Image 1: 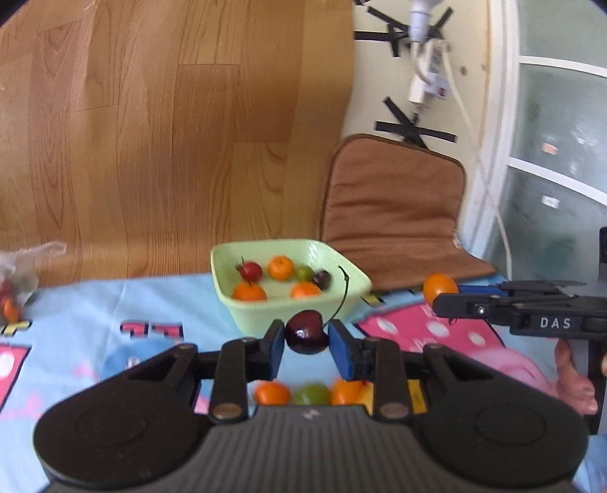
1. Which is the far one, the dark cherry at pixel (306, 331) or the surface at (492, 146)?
The surface at (492, 146)
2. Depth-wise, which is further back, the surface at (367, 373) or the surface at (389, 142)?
The surface at (389, 142)
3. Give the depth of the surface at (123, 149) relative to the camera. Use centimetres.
32.4 centimeters
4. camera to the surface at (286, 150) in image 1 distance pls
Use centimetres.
42.6 centimeters
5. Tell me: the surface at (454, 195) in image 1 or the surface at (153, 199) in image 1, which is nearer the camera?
The surface at (153, 199) in image 1
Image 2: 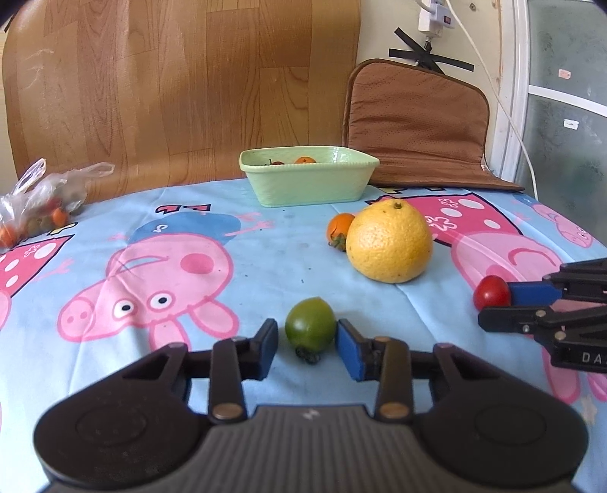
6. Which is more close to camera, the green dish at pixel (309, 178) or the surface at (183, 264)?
The surface at (183, 264)
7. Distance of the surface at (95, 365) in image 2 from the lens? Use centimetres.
13.3 centimeters
